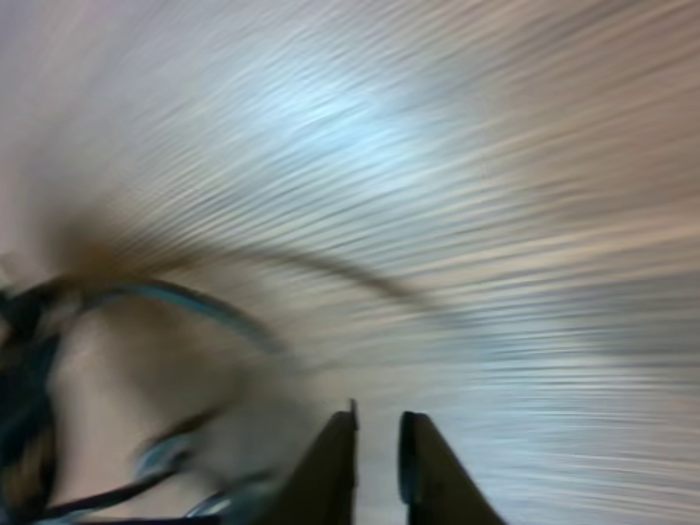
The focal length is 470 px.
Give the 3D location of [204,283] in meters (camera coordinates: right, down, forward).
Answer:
(-0.060, 0.009, 0.201)

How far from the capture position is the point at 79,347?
0.32 meters

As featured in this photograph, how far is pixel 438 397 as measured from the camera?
0.15 metres

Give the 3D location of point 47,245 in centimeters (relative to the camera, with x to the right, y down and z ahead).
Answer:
(-17.3, -1.0, 28.2)

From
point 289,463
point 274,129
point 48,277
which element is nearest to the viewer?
point 274,129

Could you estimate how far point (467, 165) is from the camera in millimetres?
112

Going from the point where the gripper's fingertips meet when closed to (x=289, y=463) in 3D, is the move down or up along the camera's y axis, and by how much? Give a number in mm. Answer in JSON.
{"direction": "down", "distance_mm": 58}

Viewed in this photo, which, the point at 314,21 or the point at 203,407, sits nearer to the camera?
the point at 314,21

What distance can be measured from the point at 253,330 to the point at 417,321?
0.08 m

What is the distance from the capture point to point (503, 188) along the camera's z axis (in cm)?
10.9

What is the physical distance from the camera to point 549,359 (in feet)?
0.39

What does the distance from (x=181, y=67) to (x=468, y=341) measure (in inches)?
4.93

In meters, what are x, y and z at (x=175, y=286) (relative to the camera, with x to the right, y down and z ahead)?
(-0.077, 0.011, 0.215)

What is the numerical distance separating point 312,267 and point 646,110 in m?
0.10

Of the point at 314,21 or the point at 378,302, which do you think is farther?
the point at 378,302

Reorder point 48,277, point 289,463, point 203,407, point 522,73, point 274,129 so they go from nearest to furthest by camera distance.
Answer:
point 522,73, point 274,129, point 289,463, point 203,407, point 48,277

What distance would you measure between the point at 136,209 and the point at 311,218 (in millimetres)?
99

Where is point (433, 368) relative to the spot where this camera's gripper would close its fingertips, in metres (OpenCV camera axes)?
(0.020, -0.002, 0.050)

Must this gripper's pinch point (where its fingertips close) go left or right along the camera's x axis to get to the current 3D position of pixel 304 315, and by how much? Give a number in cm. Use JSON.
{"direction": "left", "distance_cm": 2.3}

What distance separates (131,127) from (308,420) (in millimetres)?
135

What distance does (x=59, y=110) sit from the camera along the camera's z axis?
0.697 ft

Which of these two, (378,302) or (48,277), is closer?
(378,302)

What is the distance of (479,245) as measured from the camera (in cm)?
11.9

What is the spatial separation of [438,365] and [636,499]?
2.50 inches

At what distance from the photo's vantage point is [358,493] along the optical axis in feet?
0.65

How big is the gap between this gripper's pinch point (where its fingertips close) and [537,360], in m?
0.05

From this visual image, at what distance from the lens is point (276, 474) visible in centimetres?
23.4
